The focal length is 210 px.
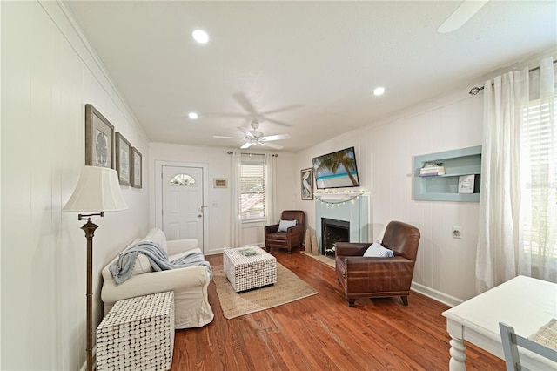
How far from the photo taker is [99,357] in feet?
4.68

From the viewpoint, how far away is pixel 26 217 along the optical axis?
96cm

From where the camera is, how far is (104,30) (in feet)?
4.65

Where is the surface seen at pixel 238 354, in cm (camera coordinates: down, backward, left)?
(142, -175, 33)

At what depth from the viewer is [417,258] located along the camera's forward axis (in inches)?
110

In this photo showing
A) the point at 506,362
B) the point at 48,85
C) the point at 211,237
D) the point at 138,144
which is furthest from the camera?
the point at 211,237

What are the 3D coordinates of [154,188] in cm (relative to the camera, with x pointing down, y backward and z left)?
(6, -436, 260)

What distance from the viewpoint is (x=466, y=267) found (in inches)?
90.1

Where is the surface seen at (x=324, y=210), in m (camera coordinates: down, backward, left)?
(0.54, -4.55, -1.00)

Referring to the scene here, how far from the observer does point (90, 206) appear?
113 centimetres

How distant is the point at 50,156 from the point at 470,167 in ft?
11.7

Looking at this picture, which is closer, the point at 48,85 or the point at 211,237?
the point at 48,85

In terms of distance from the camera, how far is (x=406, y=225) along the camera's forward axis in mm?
2604

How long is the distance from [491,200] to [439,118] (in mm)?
1093

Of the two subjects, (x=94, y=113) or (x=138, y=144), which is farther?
(x=138, y=144)

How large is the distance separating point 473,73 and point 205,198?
473 cm

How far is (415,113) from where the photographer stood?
2.78 metres

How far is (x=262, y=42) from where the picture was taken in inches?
60.4

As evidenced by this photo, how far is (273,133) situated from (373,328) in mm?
3171

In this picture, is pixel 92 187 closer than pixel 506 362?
No

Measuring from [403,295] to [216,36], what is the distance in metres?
3.17

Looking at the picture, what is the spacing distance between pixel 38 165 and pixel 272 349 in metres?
2.06

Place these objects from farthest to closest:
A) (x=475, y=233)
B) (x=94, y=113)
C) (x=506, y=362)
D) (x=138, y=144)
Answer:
(x=138, y=144), (x=475, y=233), (x=94, y=113), (x=506, y=362)
